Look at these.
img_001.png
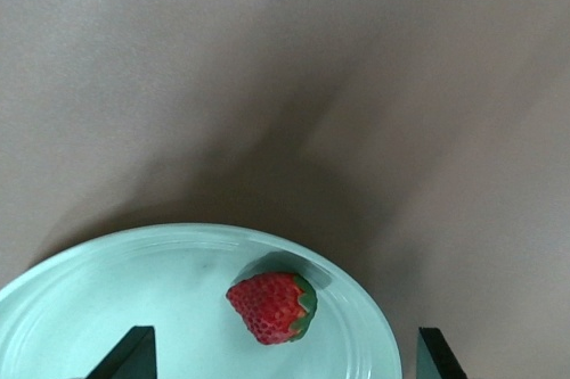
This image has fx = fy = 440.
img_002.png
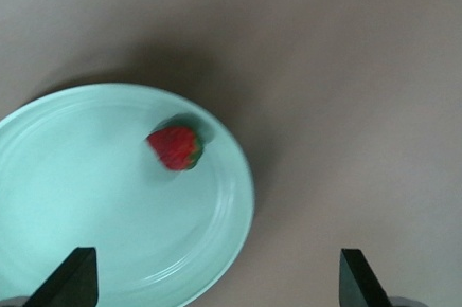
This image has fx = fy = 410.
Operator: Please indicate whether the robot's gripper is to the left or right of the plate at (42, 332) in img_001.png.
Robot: right
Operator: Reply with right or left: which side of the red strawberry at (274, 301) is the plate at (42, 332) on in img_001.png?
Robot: left
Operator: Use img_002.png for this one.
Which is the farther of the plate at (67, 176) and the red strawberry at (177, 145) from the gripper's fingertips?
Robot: the plate
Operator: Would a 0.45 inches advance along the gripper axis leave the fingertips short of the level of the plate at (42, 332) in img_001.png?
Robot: yes
